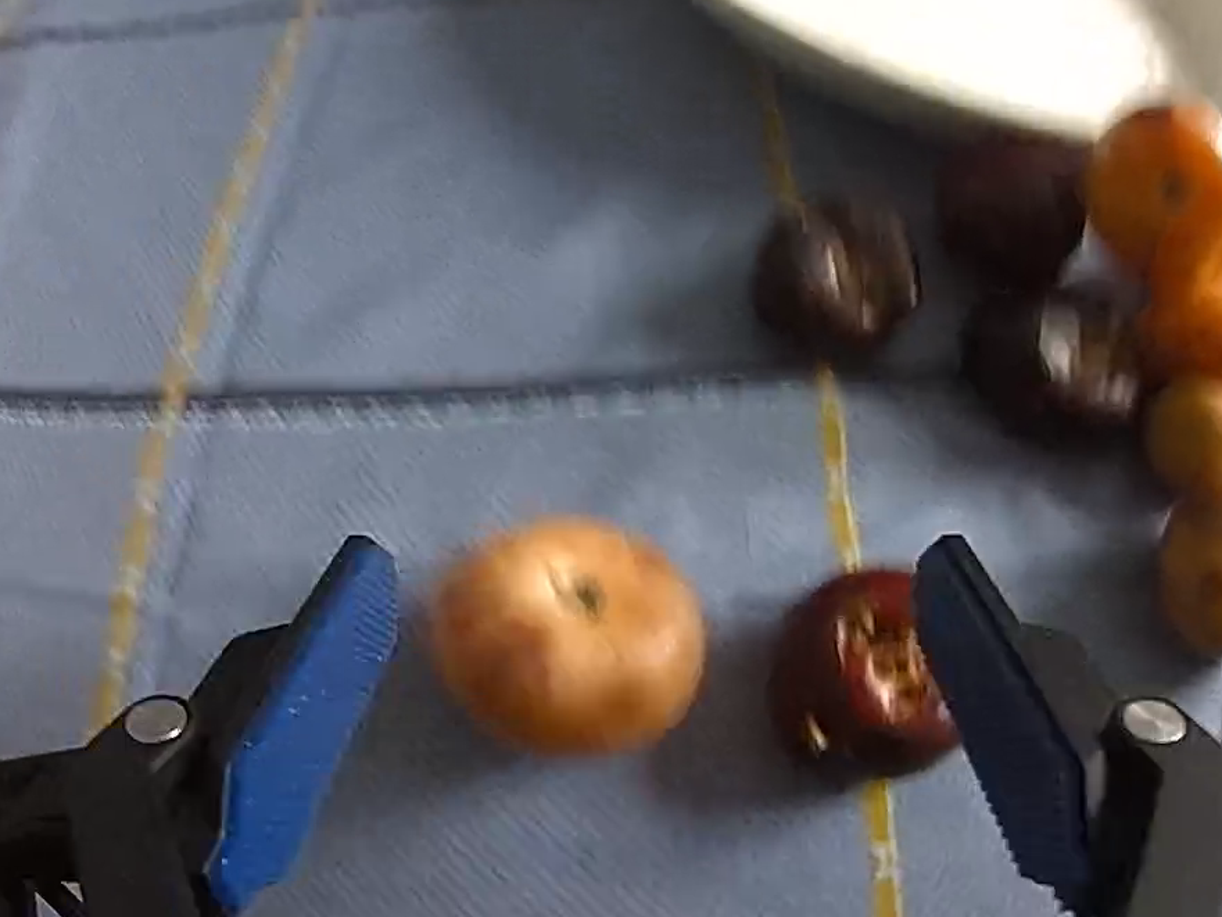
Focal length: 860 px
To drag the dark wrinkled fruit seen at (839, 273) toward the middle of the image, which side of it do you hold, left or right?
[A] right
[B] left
[B] left
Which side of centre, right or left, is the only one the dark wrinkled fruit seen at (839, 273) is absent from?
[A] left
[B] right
[A] left
